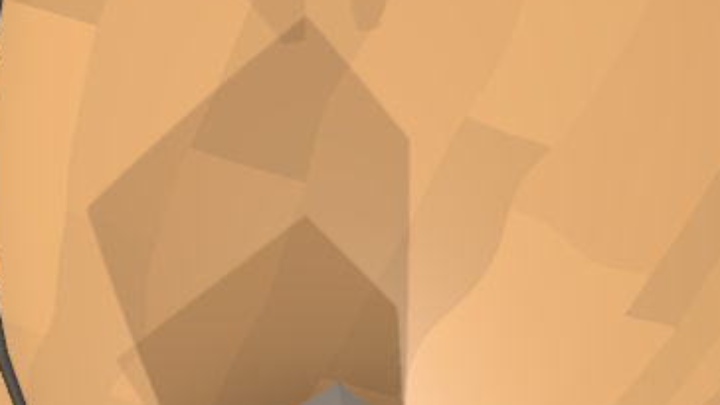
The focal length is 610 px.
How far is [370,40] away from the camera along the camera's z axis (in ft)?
0.412

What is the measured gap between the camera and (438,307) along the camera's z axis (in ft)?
0.535

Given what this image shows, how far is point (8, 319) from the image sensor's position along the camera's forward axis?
14.8 centimetres

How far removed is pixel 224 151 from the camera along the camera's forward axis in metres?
0.134

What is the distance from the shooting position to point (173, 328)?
0.156 m

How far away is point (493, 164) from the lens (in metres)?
0.144

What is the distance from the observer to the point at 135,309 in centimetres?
15.1
